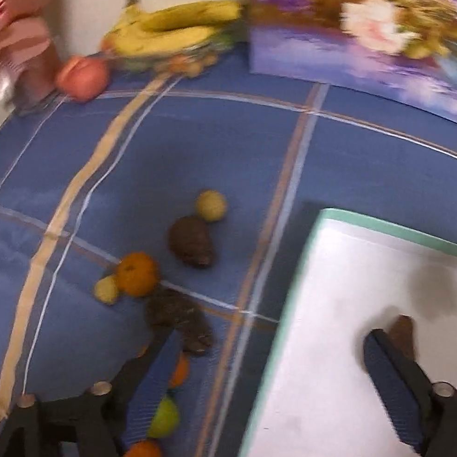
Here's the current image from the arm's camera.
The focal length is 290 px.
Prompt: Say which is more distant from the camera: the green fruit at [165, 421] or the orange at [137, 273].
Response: orange

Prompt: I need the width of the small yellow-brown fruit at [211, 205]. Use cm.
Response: 2.6

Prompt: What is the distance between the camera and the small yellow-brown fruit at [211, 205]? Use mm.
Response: 226

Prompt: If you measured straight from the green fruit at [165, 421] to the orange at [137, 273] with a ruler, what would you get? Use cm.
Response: 11.0

